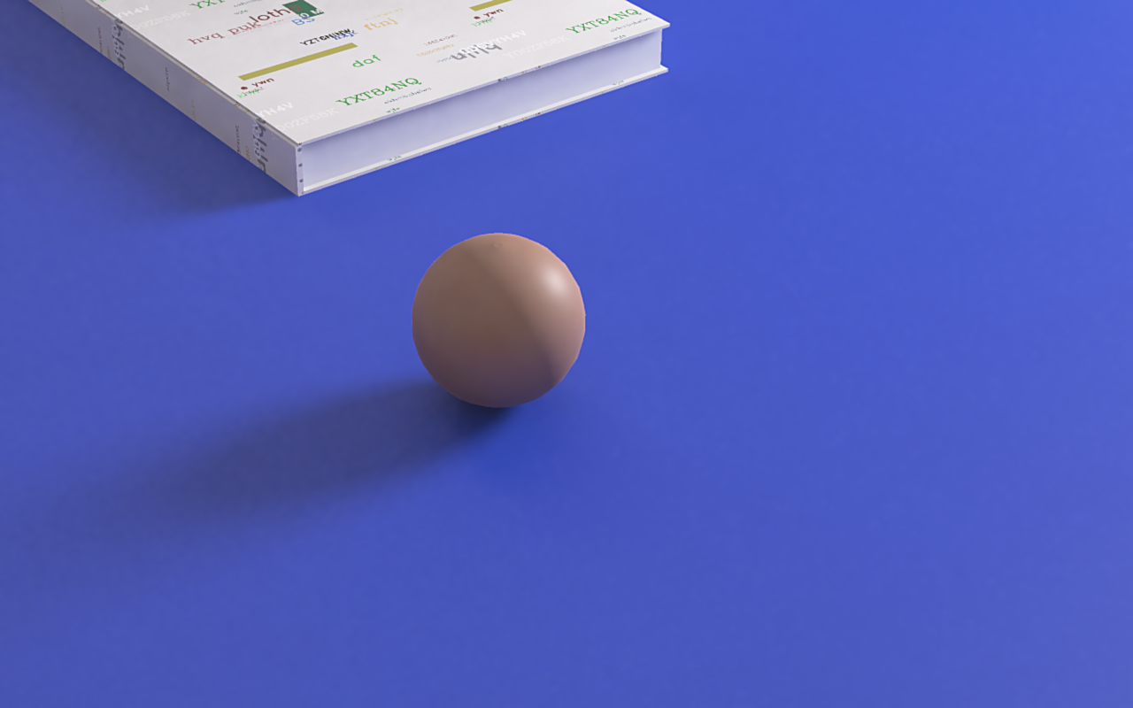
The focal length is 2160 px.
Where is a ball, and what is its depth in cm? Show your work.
Location: (497, 320)
Edges: (498, 234), (498, 407)
Size in the image = 407 - 234 = 173 px
True size ~ 4.2 cm
Distance from the camera = focal length * true size / size in the image = 2160 * 4.2 / 173 = 52.4 cm
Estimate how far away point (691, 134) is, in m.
0.664
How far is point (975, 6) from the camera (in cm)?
74.9
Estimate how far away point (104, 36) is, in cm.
69.9
